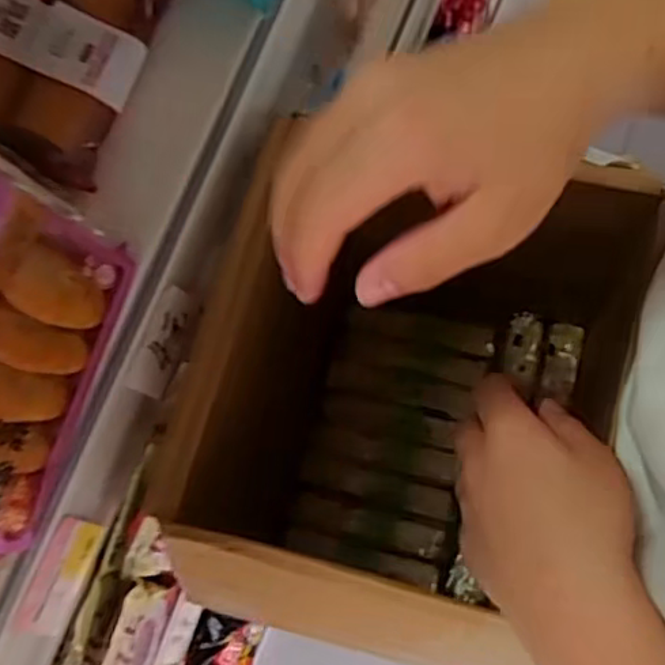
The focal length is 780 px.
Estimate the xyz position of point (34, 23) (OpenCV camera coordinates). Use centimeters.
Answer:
(-17.2, -17.9, 48.2)

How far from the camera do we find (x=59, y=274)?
1.451 ft

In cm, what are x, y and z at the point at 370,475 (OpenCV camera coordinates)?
(3.8, 13.4, 71.6)

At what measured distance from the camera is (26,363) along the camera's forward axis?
43.2 cm

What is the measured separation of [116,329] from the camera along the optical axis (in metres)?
0.48

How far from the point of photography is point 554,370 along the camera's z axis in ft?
2.13

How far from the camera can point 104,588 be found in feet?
2.34

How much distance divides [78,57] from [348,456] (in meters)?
0.40

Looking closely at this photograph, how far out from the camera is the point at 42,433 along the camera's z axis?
44.6 centimetres

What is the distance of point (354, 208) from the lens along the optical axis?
281mm

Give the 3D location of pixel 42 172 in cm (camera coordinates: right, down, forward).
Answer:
(-16.7, -9.2, 47.5)

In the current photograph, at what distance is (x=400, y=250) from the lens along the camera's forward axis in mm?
297

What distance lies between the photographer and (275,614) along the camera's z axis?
450mm
